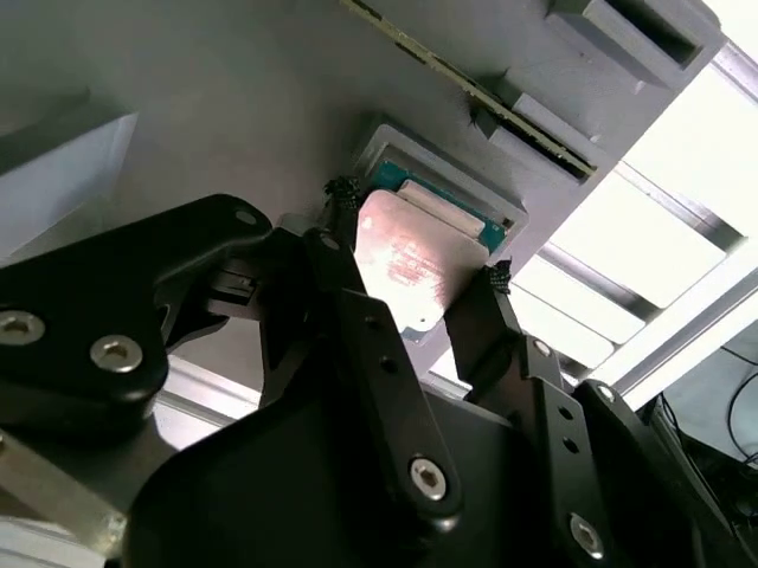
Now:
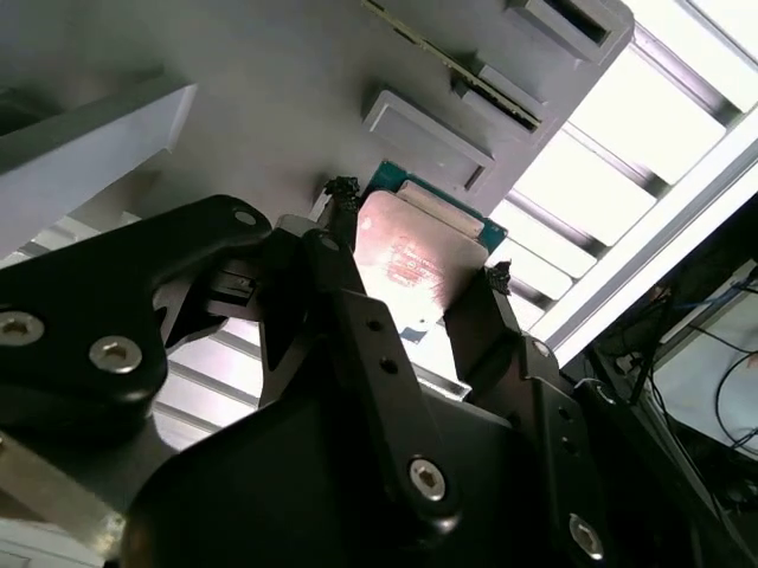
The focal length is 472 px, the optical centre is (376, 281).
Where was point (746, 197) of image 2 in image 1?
out of view
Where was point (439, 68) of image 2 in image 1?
[456, 94]
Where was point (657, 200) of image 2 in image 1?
[726, 255]
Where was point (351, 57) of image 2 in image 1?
[338, 79]
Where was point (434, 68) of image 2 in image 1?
[448, 93]
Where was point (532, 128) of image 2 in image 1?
[582, 177]
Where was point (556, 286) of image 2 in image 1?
[592, 352]
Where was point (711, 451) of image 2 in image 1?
[722, 465]
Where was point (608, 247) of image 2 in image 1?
[660, 310]
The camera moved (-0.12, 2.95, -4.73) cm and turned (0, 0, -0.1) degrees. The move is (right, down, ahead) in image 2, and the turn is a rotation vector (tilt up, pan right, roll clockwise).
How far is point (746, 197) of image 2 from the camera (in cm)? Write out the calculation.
Match in image 1: out of view, so can't triangulate
Estimated depth ~ 22.5 cm
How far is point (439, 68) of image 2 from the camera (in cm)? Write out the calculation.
Match in image 1: (456, 94)
Lens distortion: small
Without the rotation = (456, 94) rotated by (0, 0, 0.1) degrees = (456, 94)
Parallax in y = 94 - 68 = 26 px
Pixels from centre = 94 - 281 = -187 px
Depth = (focal length * move down - pixels from centre * move ahead) / parallax = (472 * 2.95 - (-187) * (-4.73)) / 26 = (1392.4 - 884.51) / 26 = 507.89 / 26 = 19.5 cm
